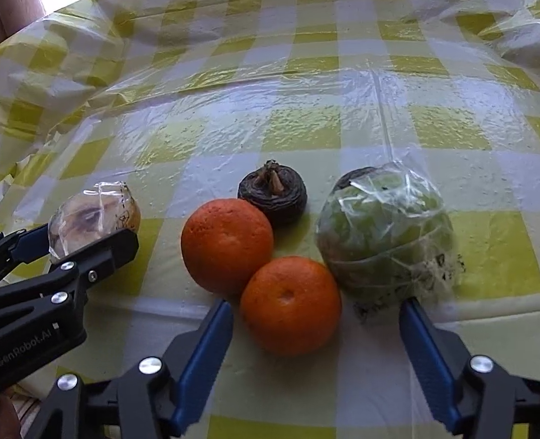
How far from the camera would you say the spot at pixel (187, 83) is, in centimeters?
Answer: Around 32.9 centimeters.
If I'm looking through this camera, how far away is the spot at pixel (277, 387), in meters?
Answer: Roughly 0.121 meters.
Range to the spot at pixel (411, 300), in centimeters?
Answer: Close to 10.3 centimeters.
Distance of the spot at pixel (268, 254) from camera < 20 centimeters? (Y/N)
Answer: Y
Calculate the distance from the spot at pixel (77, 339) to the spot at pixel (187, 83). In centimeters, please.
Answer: I'd say 30.9 centimeters.
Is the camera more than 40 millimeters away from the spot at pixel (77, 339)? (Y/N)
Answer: Y
